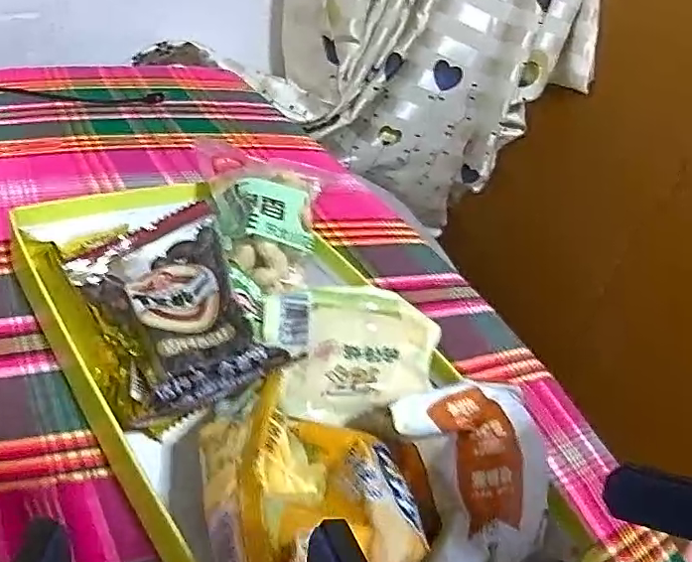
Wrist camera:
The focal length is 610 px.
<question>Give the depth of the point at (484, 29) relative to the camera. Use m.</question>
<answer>0.885 m</answer>
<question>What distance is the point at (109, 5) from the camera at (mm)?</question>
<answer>718 mm</answer>
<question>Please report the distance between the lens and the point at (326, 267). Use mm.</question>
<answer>333 mm</answer>
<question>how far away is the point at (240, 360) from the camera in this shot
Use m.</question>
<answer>0.212 m</answer>
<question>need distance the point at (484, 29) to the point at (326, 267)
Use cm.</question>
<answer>71.5 cm</answer>
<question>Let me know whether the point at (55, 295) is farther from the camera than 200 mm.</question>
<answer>yes</answer>
